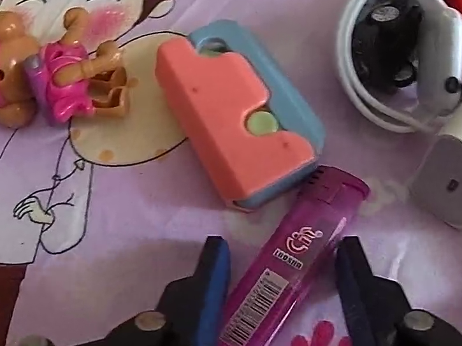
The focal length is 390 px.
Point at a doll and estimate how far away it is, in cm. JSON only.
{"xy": [45, 73], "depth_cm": 12.4}
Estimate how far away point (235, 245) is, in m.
0.127
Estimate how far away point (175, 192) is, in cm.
13.5
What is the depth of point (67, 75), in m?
0.126
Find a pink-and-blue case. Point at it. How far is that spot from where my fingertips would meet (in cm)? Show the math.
Where the fingertips would meet: at (278, 251), depth ≈ 13.1 cm
Pink-and-blue case: at (239, 118), depth ≈ 12.8 cm
Ahead = object depth − fingertip depth = 12.8 − 13.1 = -0.3 cm
Right of the fingertips ≈ -1.3 cm
Down from the fingertips ≈ -4.5 cm
Total distance = √(ahead² + right² + down²) = √((-0.3)² + (-1.3)² + (-4.5)²) = 4.7 cm
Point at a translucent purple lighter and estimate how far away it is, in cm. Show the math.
Position in the image: (290, 271)
Edges: (255, 258), (306, 293)
Size in the image = √((306 − 255)² + (293 − 258)²) = 62 px
Actual size ≈ 1.9 cm
Distance from the camera = focal length × actual size / size in the image = 390 × 1.9 / 62 = 12.0 cm
